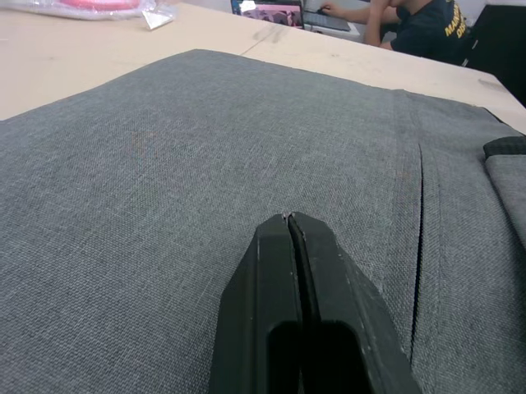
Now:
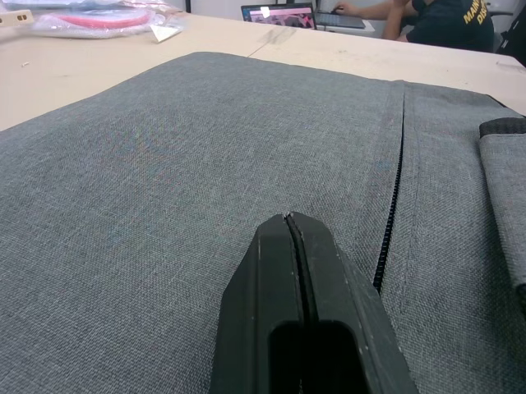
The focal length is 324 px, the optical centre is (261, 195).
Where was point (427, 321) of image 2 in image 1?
[464, 342]
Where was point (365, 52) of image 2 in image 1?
[357, 58]
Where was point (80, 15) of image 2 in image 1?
out of view
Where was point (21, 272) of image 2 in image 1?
[36, 284]
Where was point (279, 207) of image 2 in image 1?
hidden
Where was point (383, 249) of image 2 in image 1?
[417, 268]
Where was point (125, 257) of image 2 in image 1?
[151, 268]
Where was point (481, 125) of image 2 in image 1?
[485, 145]
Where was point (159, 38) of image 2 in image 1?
[151, 26]
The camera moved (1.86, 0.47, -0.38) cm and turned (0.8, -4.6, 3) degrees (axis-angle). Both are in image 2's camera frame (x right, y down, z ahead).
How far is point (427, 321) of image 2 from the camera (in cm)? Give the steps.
Same point in image 1: (464, 342)
Lens distortion: small
Without the rotation = (464, 342) rotated by (-0.8, 4.6, -3) degrees = (512, 344)
Shift in x = 512 - 427 = 85 px
Pixels from centre = 512 - 261 = 251 px
Depth = (focal length * move right - pixels from centre * move ahead) / shift = (324 * 1.86 - 251 * (-0.38)) / 85 = (602.64 - (-95.38)) / 85 = 698.02 / 85 = 8.2 cm
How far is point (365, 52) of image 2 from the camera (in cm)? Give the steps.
Same point in image 1: (357, 58)
Lens distortion: small
Without the rotation = (357, 58) rotated by (-0.8, 4.6, -3) degrees = (378, 54)
Shift in x = 378 - 365 = 13 px
Pixels from centre = 378 - 261 = 117 px
Depth = (focal length * move right - pixels from centre * move ahead) / shift = (324 * 1.86 - 117 * (-0.38)) / 13 = (602.64 - (-44.46)) / 13 = 647.1 / 13 = 49.8 cm
